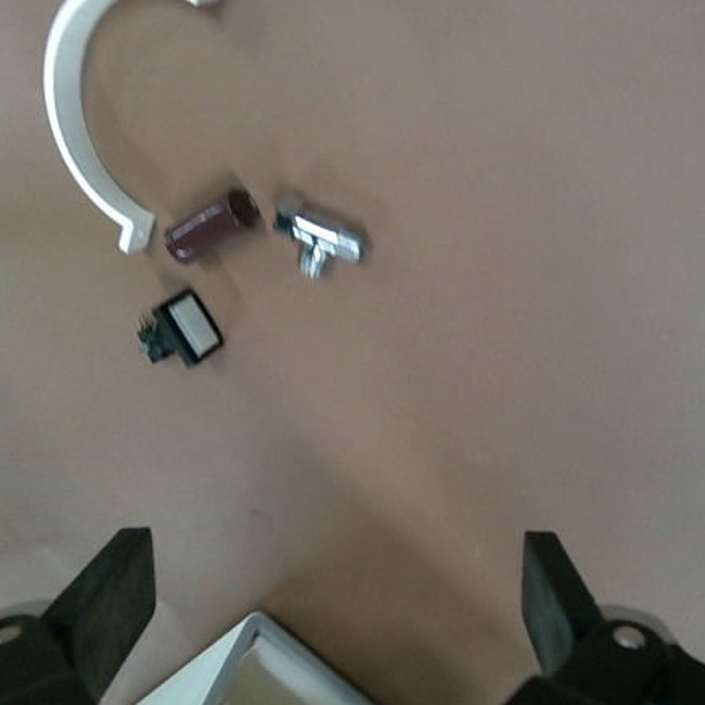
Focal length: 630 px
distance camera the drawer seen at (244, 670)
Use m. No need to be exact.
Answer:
About 0.56 m.
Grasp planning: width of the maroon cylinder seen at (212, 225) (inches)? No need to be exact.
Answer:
About 1 in.
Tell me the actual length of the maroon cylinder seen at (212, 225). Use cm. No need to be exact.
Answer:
About 7 cm.
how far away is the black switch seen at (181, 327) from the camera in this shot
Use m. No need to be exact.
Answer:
About 0.44 m.
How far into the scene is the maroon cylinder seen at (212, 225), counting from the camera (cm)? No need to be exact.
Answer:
About 40 cm.
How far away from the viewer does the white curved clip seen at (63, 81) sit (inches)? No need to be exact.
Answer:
About 16 in.
